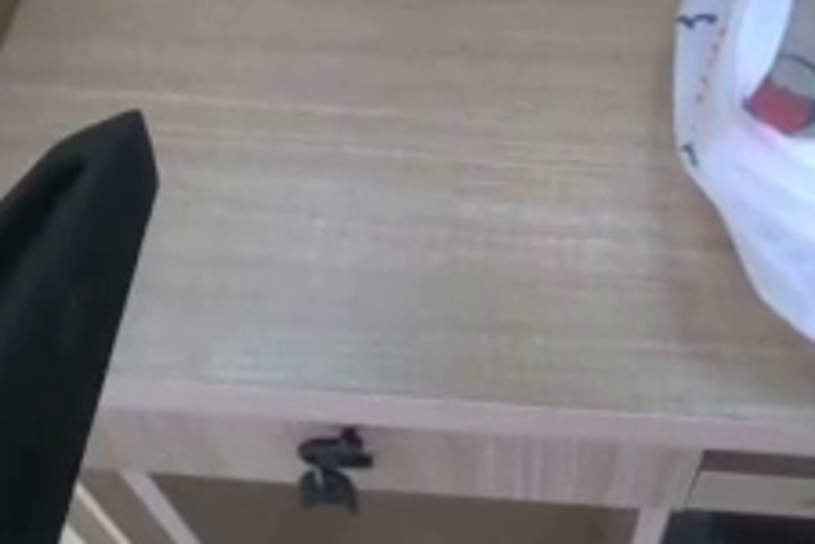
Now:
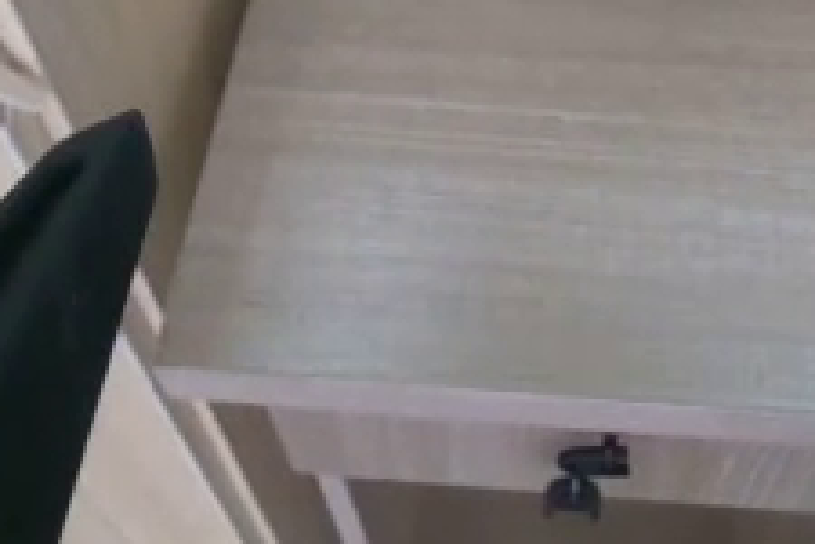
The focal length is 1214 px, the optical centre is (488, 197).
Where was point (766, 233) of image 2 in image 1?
[505, 224]
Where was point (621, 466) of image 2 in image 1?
[363, 457]
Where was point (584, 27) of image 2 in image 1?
[352, 21]
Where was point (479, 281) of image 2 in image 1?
[214, 273]
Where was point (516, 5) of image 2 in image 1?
[286, 0]
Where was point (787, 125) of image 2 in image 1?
[542, 116]
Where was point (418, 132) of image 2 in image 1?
[172, 126]
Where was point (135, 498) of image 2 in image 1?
out of view
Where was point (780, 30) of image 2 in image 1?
[547, 23]
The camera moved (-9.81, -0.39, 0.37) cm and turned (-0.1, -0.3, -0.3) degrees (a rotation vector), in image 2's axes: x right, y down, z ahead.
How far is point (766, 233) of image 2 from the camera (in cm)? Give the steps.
Match in image 1: (505, 224)
Lens distortion: small
Corrected for the turn = (505, 224) rotated by (0.1, 0.3, 0.3) degrees = (511, 222)
Shift in x = 511 − 766 = -255 px
Pixels from centre = 511 − 488 = 23 px
Depth = (focal length × move right − pixels from centre × move ahead) / shift = (1214 × (-9.81) − 23 × 0.37) / (-255) = (-11909.34 − 8.51) / (-255) = -11917.85 / (-255) = 46.7 cm
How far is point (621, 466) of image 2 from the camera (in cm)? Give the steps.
Match in image 1: (363, 457)
Lens distortion: small
Corrected for the turn = (363, 457) rotated by (0.1, 0.3, 0.3) degrees = (368, 454)
Shift in x = 368 − 621 = -253 px
Pixels from centre = 368 − 488 = -120 px
Depth = (focal length × move right − pixels from centre × move ahead) / shift = (1214 × (-9.81) − (-120) × 0.37) / (-253) = (-11909.34 − (-44.4)) / (-253) = -11864.94 / (-253) = 46.9 cm
